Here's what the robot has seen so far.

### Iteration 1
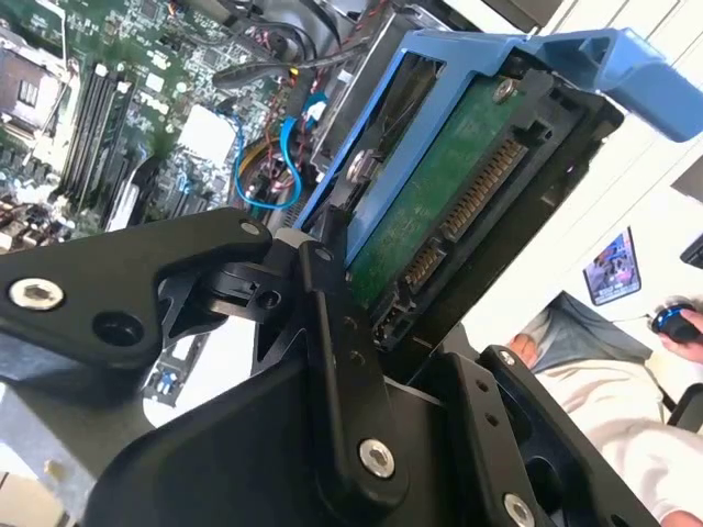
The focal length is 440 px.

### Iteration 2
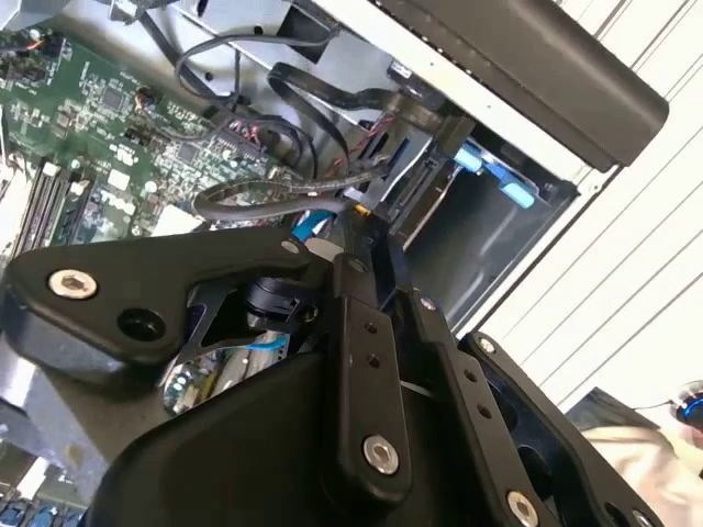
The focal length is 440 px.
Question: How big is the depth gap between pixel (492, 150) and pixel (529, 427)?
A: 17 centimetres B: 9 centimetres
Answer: B

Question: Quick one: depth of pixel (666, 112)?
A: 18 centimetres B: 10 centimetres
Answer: A

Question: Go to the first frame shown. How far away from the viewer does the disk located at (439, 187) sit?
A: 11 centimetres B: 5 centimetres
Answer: A

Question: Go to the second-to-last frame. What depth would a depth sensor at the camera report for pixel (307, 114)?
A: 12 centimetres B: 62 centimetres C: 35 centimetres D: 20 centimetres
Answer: C

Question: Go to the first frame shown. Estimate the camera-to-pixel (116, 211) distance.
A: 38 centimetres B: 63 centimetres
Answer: A

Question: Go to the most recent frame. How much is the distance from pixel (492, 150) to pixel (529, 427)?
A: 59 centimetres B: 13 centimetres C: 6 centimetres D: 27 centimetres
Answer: B

